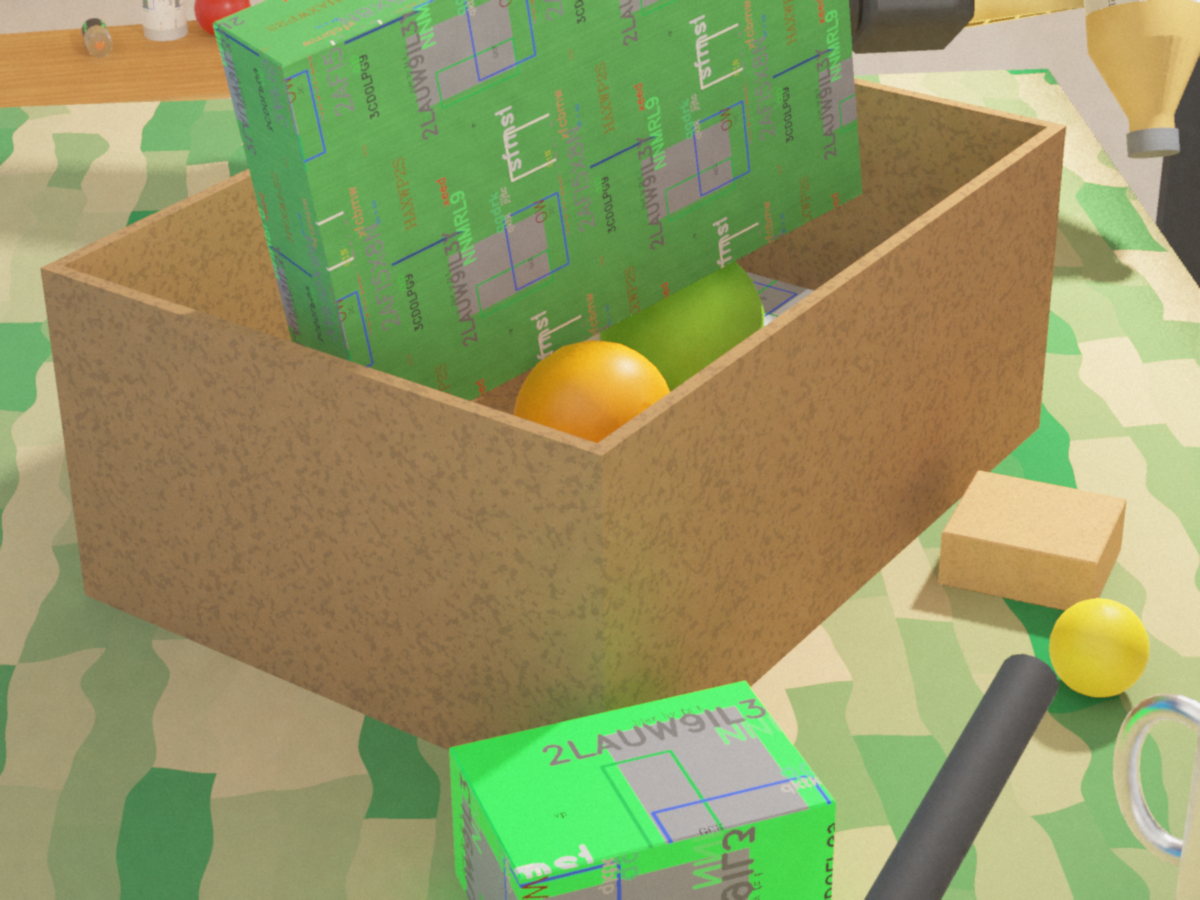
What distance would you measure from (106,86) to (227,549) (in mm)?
2041

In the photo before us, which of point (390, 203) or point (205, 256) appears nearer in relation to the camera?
point (390, 203)

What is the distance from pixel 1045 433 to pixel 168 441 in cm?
47.3

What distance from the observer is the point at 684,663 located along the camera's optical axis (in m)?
1.002

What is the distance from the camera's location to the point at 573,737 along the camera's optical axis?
92.4cm

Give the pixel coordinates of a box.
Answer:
(1031,541)

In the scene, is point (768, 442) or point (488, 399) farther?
point (488, 399)

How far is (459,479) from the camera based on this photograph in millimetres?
949

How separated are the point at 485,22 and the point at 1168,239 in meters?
0.962

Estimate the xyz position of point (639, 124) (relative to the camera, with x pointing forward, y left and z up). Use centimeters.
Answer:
(104.3, -1.7, 14.1)

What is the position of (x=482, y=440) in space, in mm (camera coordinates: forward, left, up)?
(933, 46, 4)

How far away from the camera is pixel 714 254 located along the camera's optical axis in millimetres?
1106

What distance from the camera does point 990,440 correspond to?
121.4 cm

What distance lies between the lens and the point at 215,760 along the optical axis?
1018 mm

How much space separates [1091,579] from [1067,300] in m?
0.339

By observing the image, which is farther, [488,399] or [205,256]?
[488,399]

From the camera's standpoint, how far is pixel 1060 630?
1.040 m

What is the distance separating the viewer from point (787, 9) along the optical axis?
1066mm
